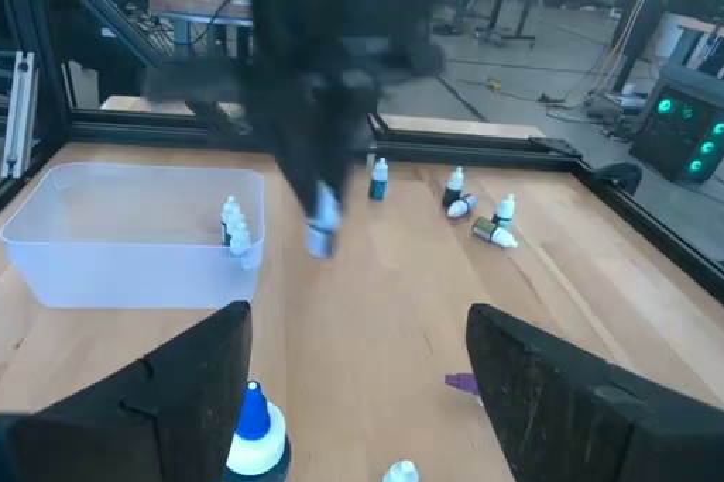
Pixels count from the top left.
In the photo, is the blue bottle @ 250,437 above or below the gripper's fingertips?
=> Below.
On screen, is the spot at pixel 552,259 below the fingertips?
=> No.
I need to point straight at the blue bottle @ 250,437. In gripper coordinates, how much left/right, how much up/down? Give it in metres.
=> Left 0.038 metres and down 0.075 metres.
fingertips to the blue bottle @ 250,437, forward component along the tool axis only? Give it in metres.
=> About 0.044 metres.
